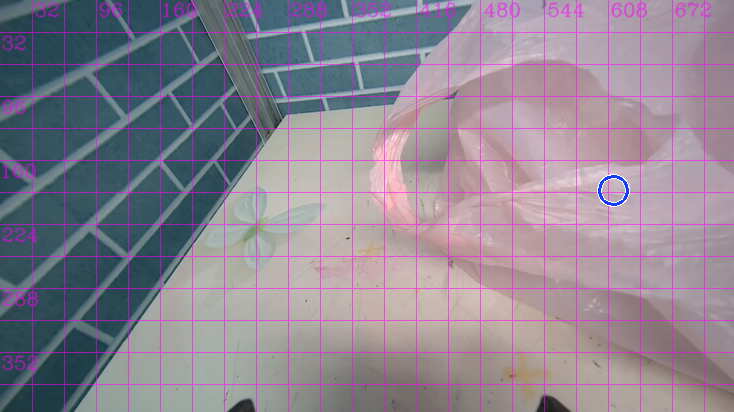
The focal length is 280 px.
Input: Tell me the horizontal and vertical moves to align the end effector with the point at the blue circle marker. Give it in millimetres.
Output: 72 to the right, 61 up
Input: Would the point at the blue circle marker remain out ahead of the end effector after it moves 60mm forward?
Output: No
